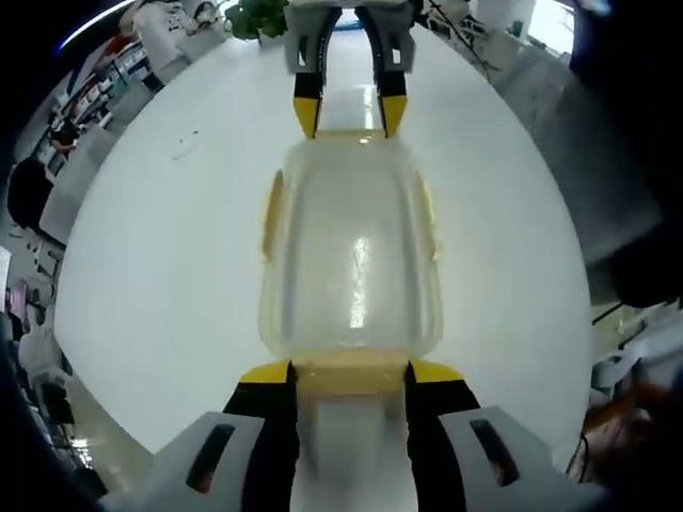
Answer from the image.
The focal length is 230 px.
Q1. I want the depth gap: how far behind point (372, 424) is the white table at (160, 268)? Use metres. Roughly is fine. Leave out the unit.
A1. 0.06

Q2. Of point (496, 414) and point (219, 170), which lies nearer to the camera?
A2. point (496, 414)

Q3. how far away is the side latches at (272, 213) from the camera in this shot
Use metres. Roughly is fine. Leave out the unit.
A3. 0.21

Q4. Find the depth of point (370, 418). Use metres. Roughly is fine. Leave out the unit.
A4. 0.15

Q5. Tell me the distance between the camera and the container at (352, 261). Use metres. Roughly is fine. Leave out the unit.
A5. 0.18

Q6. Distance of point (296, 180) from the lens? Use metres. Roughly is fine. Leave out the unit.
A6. 0.22

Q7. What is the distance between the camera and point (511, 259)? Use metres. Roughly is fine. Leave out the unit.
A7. 0.18

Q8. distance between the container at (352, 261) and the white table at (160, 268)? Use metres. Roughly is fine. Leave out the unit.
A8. 0.23

